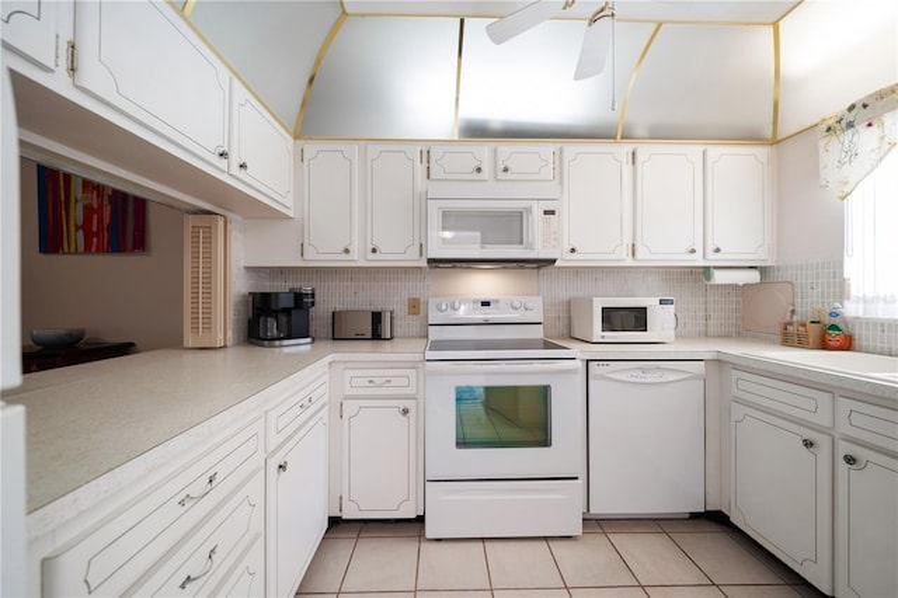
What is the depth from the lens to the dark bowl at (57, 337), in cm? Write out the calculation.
Edges: (30, 339), (84, 337)
Real span parallel to the image plane ≈ 28.7 cm
Span in pixels = √((84 − 30)² + (339 − 337)²) = 54 px
Focal length ≈ 380 px
Distance from the camera = focal length × real span / span in pixels = 380 × 28.7 / 54 = 202.0 cm
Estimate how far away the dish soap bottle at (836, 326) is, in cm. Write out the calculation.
Edges: (837, 303), (837, 350)
Real span parallel to the image plane ≈ 24.4 cm
Span in pixels = 350 − 303 = 47 px
Distance from the camera = focal length × real span / span in pixels = 380 × 24.4 / 47 = 197.3 cm
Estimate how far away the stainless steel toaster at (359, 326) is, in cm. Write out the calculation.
Edges: (331, 325), (394, 325)
Real span parallel to the image plane ≈ 39.5 cm
Span in pixels = 394 − 331 = 63 px
Distance from the camera = focal length × real span / span in pixels = 380 × 39.5 / 63 = 238.3 cm
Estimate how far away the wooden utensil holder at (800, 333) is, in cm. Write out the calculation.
Edges: (780, 333), (824, 334)
Real span parallel to the image plane ≈ 23.8 cm
Span in pixels = √((824 − 780)² + (334 − 333)²) = 44 px
Distance from the camera = focal length × real span / span in pixels = 380 × 23.8 / 44 = 205.5 cm
